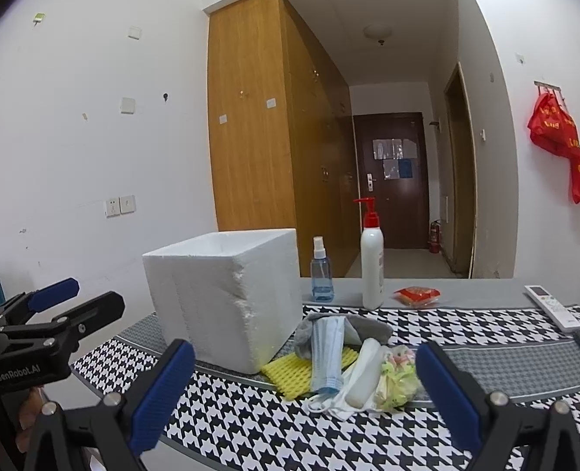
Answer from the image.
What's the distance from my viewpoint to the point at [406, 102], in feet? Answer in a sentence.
The range from the camera to the point at [406, 102] is 10.9 feet.
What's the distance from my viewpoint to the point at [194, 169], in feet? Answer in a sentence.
The range from the camera to the point at [194, 169] is 5.2 feet.
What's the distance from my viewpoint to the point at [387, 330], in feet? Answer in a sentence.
The range from the camera to the point at [387, 330] is 1.1 feet.
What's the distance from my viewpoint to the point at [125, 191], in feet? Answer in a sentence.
The range from the camera to the point at [125, 191] is 3.7 feet.
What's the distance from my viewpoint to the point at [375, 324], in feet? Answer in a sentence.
The range from the camera to the point at [375, 324] is 1.1 feet.
